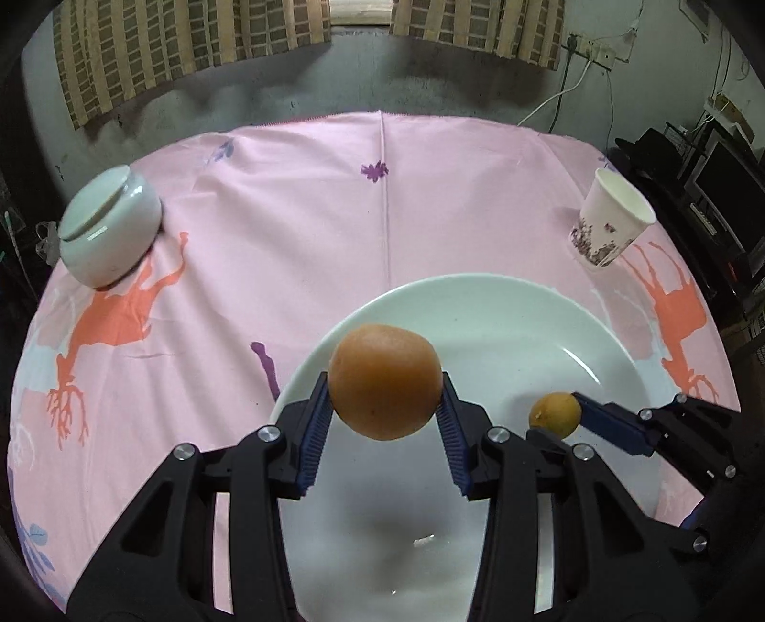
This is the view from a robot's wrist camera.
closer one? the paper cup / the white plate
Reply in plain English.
Of the paper cup and the white plate, the one in front from the camera's view is the white plate.
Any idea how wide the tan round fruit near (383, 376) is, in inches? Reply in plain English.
The physical width of the tan round fruit near (383, 376) comes out to 1.6 in.
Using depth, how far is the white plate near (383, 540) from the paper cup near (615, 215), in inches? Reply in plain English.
distance from the white plate near (383, 540) to the paper cup near (615, 215) is roughly 11.2 in
